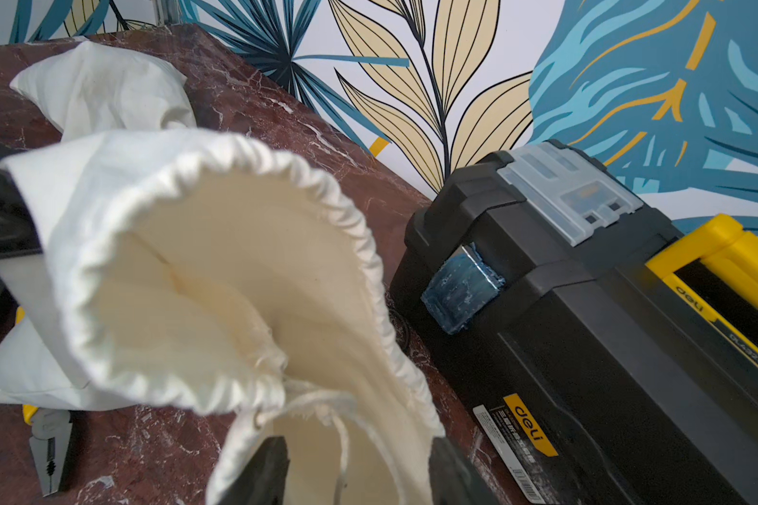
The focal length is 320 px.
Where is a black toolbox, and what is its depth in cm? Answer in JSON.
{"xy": [664, 458], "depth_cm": 19.5}
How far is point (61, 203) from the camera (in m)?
0.08
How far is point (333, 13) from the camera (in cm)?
47.9
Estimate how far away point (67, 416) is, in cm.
23.7
